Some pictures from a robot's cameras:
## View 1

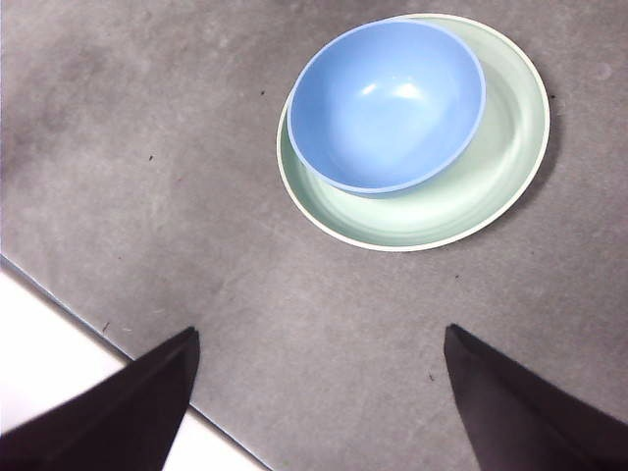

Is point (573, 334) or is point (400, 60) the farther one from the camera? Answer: Point (400, 60)
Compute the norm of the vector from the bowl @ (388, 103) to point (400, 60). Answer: 3.6 cm
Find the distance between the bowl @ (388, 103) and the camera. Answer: 37.9 cm
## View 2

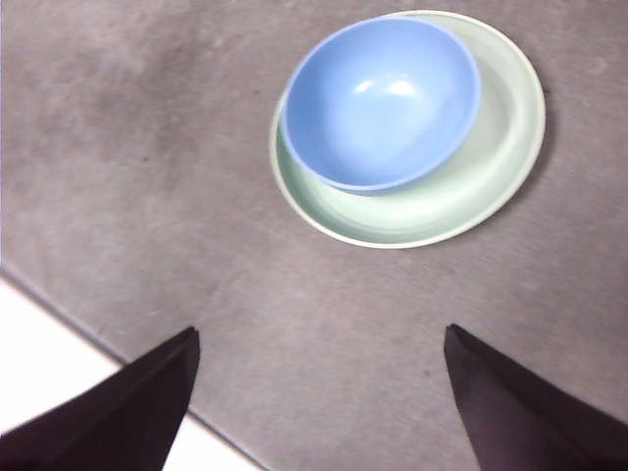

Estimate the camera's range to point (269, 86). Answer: 41.1 cm
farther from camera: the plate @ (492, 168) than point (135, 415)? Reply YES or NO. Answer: YES
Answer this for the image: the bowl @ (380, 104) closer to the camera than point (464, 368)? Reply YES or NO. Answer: NO
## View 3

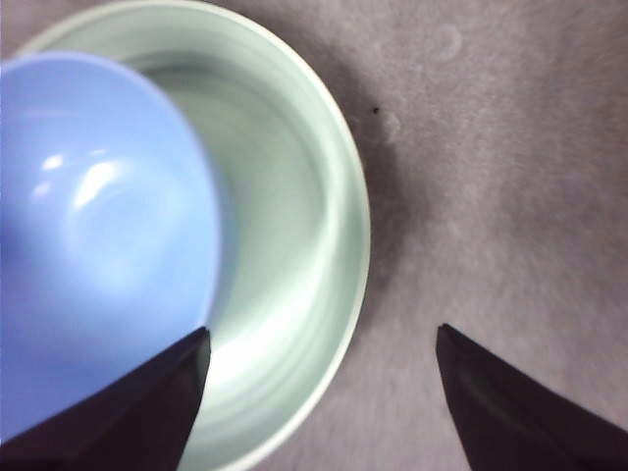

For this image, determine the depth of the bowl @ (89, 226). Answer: 21.5 cm
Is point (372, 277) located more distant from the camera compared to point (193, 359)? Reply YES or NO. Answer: YES
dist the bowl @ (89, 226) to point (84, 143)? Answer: 4.1 cm
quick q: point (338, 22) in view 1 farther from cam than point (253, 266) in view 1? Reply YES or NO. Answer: YES
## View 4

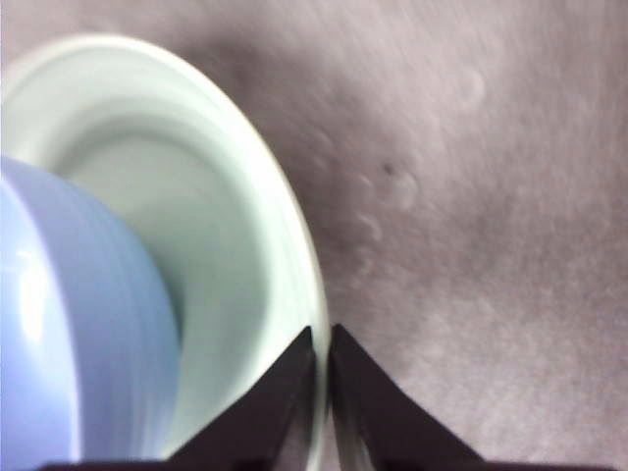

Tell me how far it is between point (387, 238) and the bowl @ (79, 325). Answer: 10.8 cm
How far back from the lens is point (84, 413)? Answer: 10.7 cm
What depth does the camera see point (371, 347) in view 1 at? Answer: 31.3 cm
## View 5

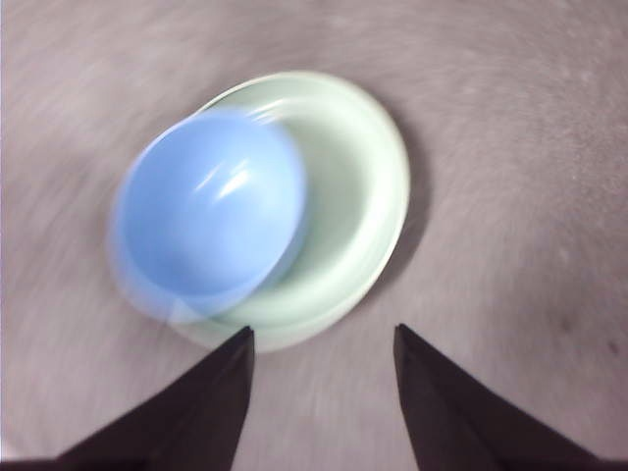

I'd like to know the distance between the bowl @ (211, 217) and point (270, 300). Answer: 8.1 cm
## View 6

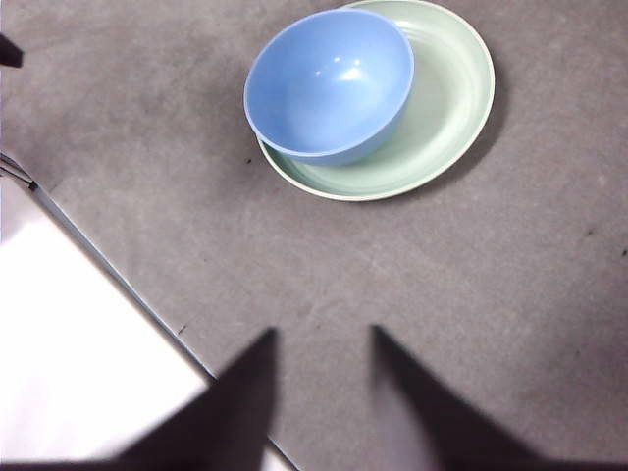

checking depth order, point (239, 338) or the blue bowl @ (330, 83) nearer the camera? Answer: Point (239, 338)
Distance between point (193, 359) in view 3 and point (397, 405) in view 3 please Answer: 10.5 cm
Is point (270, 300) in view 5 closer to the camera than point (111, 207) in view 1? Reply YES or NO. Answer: YES
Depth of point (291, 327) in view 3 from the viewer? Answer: 18.9 cm
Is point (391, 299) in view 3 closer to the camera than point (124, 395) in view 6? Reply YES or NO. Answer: YES
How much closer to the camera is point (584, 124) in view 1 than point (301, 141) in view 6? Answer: 5.5 cm
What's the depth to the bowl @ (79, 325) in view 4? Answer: 11.6 cm
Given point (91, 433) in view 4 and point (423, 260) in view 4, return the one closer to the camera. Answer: Point (91, 433) in view 4
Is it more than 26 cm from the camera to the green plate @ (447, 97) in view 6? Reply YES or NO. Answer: YES
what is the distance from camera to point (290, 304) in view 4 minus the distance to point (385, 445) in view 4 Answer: 6.4 cm
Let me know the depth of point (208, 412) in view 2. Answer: 32.8 cm
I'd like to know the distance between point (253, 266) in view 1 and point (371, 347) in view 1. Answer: 11.5 cm
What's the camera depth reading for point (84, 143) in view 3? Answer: 19.9 cm
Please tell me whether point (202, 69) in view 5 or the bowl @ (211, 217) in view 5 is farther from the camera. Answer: Point (202, 69) in view 5
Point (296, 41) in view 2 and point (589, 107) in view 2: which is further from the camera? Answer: Point (296, 41) in view 2
